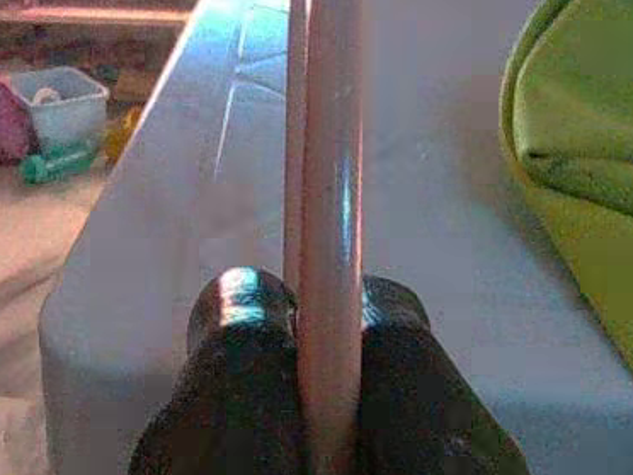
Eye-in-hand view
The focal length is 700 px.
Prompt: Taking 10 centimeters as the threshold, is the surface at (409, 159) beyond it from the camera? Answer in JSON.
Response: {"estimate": true}

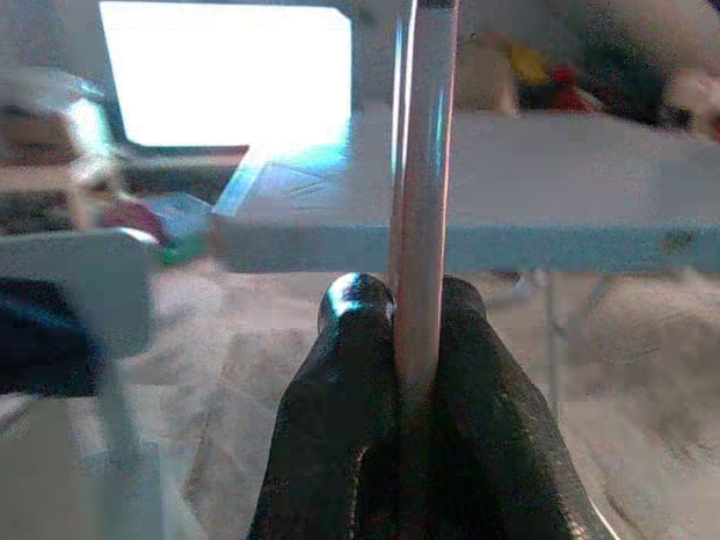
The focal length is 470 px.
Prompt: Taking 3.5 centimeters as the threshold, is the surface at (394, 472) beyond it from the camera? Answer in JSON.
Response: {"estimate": true}

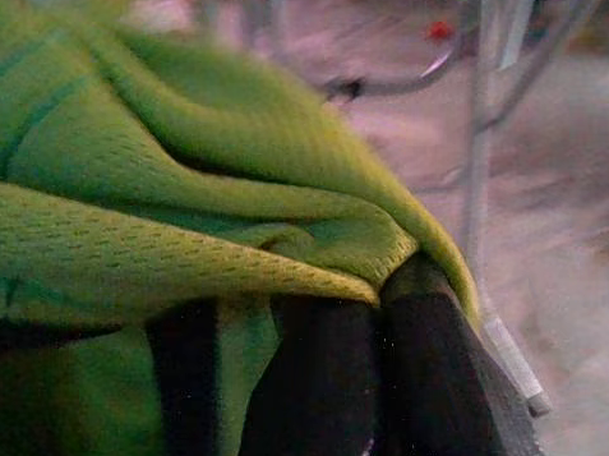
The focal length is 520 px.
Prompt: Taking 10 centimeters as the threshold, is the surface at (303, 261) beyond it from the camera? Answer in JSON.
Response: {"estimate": false}

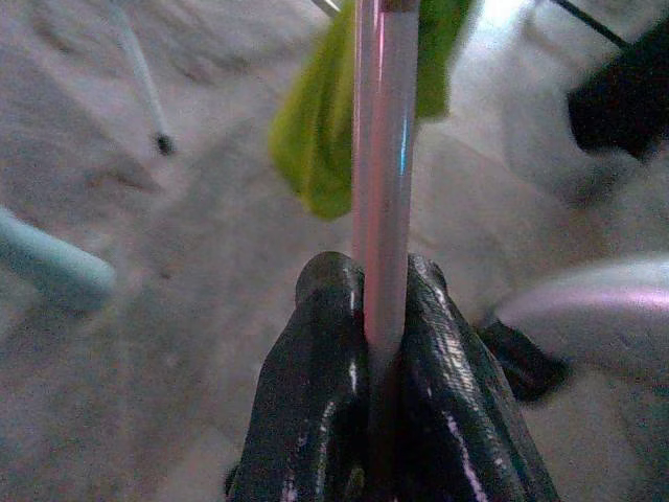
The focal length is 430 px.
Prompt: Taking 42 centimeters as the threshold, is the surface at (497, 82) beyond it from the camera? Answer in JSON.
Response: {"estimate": true}

